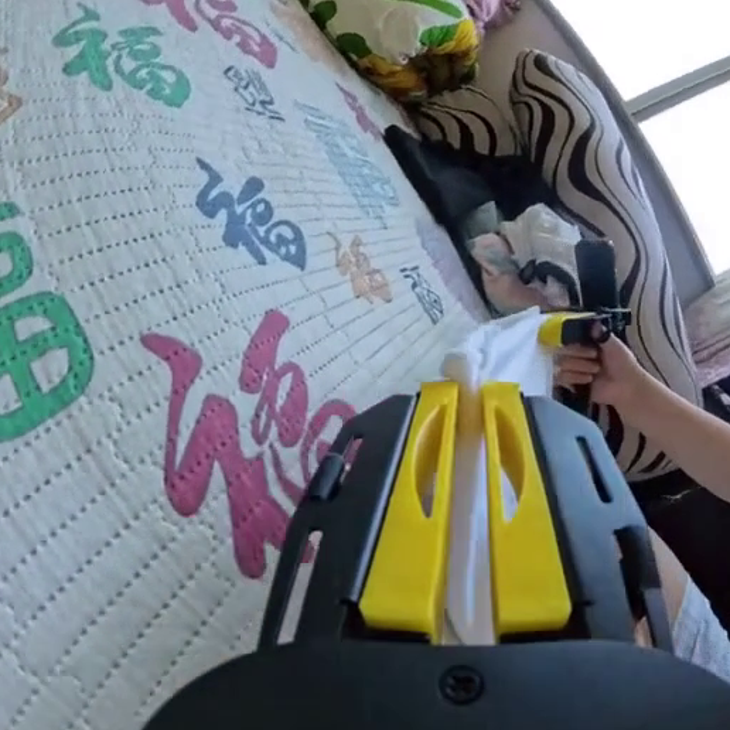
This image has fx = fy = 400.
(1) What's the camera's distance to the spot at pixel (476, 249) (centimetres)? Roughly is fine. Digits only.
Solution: 61
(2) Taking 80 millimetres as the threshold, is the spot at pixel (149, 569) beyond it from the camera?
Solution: Yep
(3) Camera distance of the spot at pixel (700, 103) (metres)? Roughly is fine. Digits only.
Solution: 0.91
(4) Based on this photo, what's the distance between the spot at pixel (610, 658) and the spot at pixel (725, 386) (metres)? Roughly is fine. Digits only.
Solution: 1.22
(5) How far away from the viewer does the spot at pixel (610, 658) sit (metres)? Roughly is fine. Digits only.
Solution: 0.04
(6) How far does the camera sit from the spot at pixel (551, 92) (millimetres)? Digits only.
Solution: 713
